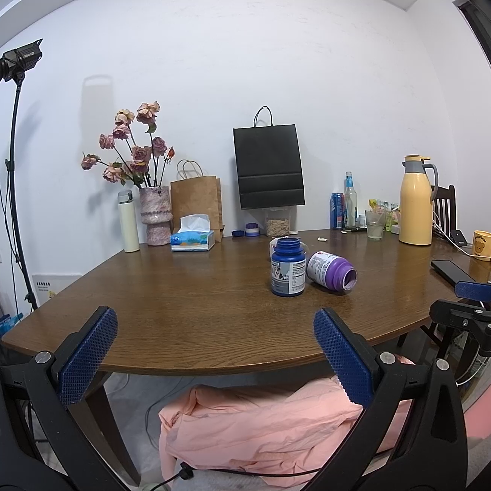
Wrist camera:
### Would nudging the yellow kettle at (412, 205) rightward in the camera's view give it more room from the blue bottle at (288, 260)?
yes

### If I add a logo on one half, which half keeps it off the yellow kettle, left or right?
left

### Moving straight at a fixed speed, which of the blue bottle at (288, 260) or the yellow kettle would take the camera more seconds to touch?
the yellow kettle

